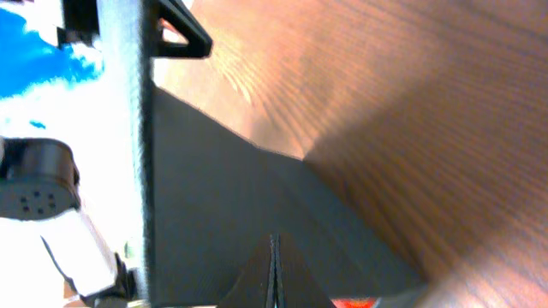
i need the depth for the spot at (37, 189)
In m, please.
0.31
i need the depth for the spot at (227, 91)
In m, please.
0.56
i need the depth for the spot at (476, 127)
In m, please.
0.24
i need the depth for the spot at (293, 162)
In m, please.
0.35
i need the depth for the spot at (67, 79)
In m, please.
0.99
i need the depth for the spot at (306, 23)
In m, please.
0.43
